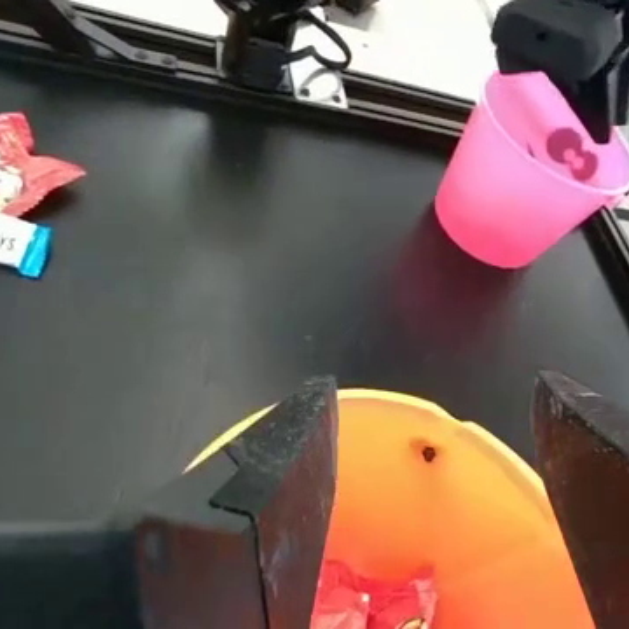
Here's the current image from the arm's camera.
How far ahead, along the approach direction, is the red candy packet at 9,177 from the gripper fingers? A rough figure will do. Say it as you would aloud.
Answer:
twenty-seven centimetres
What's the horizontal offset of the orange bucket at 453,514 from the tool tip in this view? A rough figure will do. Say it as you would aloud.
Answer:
right two centimetres
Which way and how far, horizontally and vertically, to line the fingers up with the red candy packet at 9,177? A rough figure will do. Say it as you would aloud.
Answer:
left twenty-four centimetres, up one centimetre
